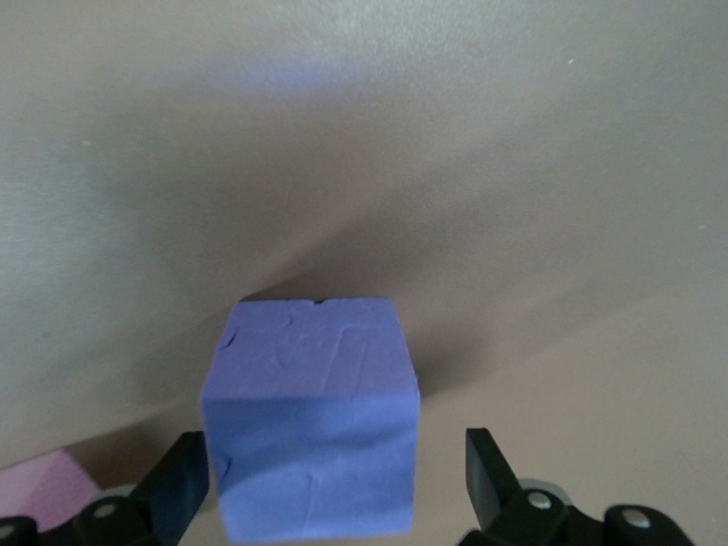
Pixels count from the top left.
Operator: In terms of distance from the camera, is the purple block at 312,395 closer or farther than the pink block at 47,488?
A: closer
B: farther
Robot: A
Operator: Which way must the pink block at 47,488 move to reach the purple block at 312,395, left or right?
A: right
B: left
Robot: A
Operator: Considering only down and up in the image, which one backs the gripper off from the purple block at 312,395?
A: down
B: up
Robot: A
